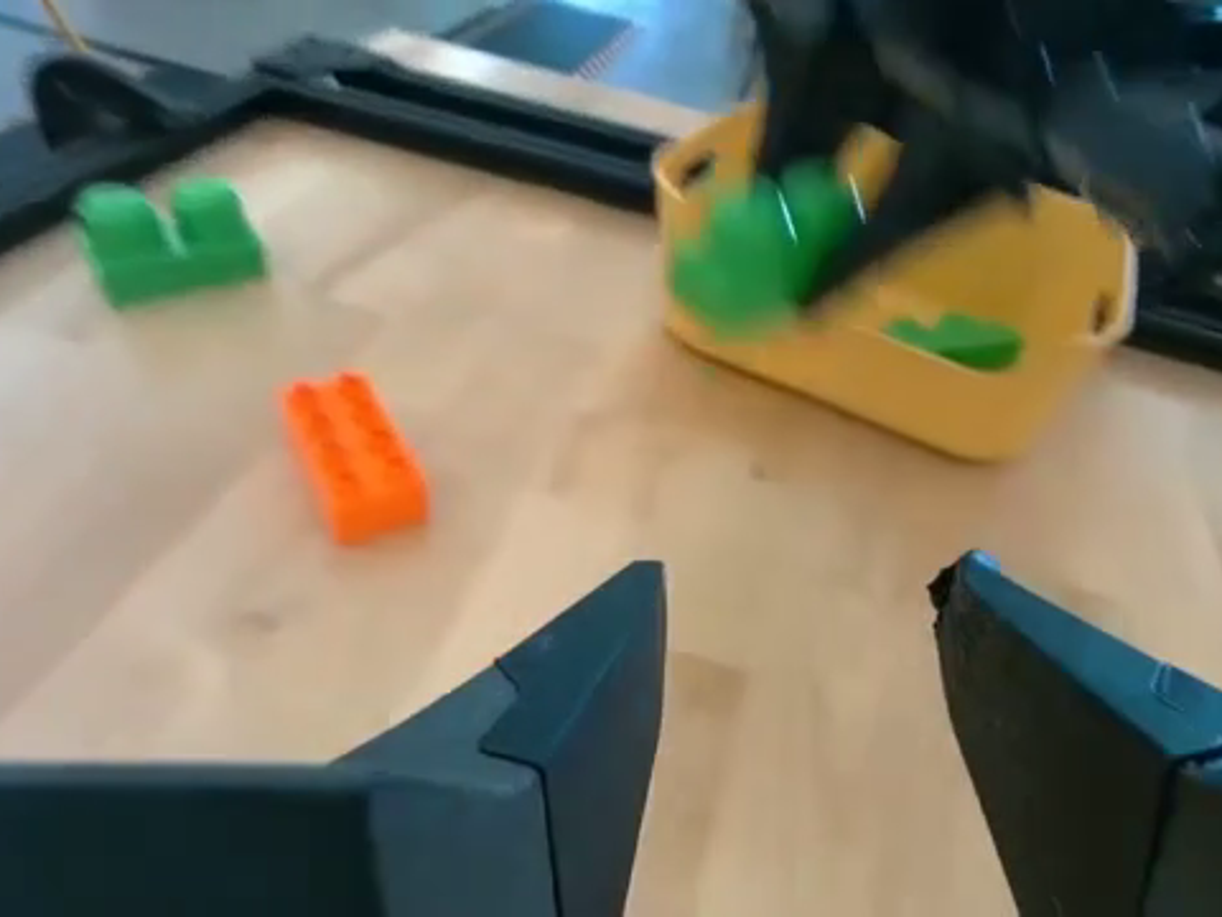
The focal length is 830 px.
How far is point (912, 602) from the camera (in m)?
0.305
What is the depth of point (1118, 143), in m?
0.202
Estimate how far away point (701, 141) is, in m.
0.387
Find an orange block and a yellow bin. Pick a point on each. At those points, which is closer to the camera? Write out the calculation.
Orange block: pixel (355, 459), depth ≈ 28.2 cm
Yellow bin: pixel (1024, 268), depth ≈ 40.6 cm
Compare the depths: 28.2 < 40.6
Answer: orange block
